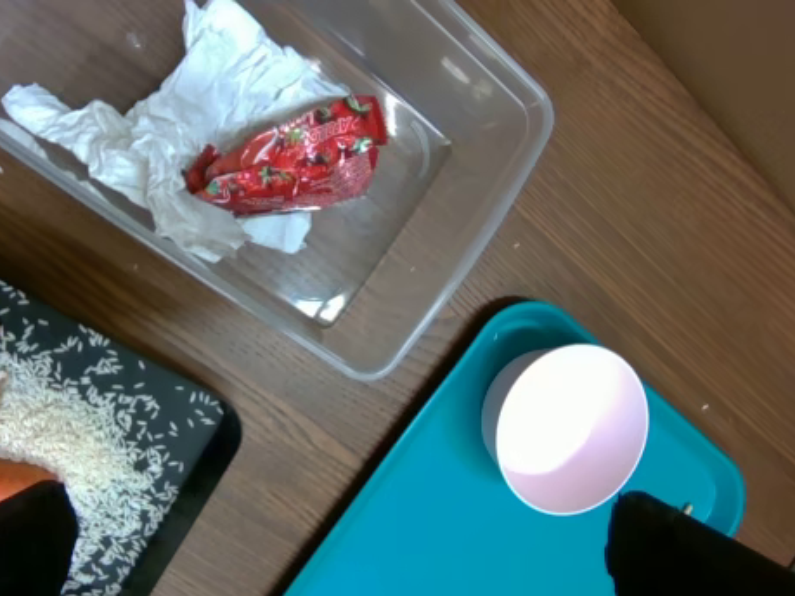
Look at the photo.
Could you tell me how long the red wrapper is in the real world? approximately 11.2 cm
Find the true width of the red wrapper. approximately 4.7 cm
Tell me the distance from the viewpoint to the teal serving tray. approximately 42.5 cm
